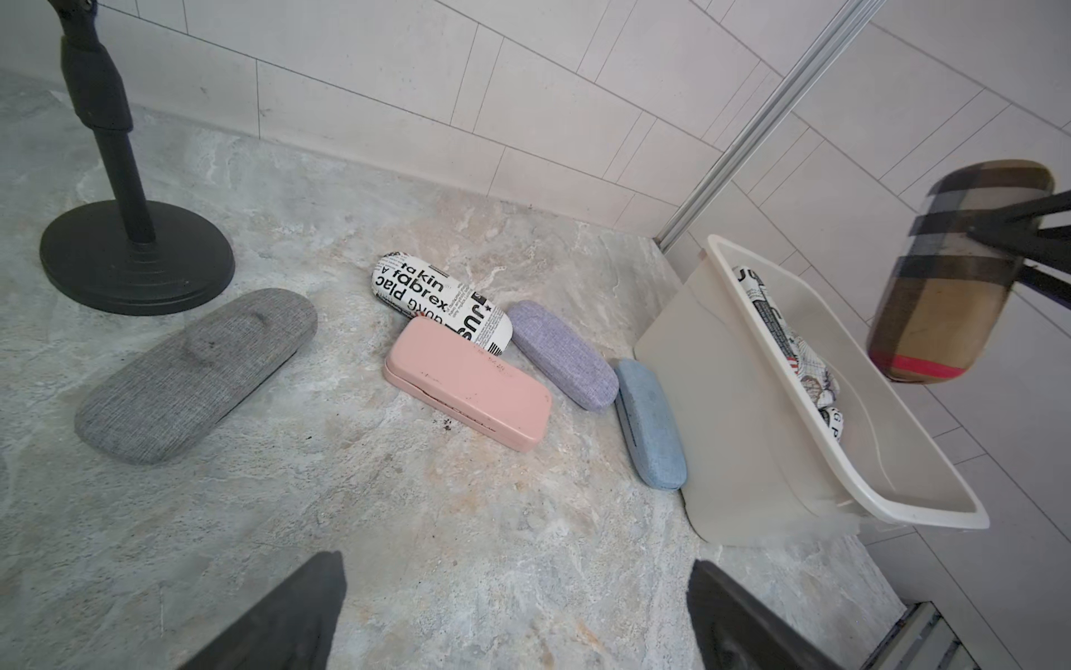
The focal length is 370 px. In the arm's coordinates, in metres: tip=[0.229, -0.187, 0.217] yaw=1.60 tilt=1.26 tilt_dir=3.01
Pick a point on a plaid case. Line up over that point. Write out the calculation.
Plaid case: at (950, 272)
Going straight down, the gripper lands at: (371, 658)
Error right in the image ≈ 0.308 m
Error up in the image ≈ 0.196 m
Image right, in the arm's axes = (cos(yaw), sin(yaw)) = (cos(1.60), sin(1.60)) = (-0.029, 1.000)
Image up, in the arm's axes = (-sin(yaw), cos(yaw)) = (-1.000, -0.029)
Move = error right × image right + error up × image up = 0.308 × (-0.029, 1.000) + 0.196 × (-1.000, -0.029) = (-0.205, 0.302) m
Goal = tip + move = (0.229, -0.187) + (-0.205, 0.302) = (0.024, 0.115) m
Length of the move = √((-0.205)² + 0.302²) = 0.365 m
Lined up before the move (within 0.02 m)? 0.365 ≥ 0.02, so no
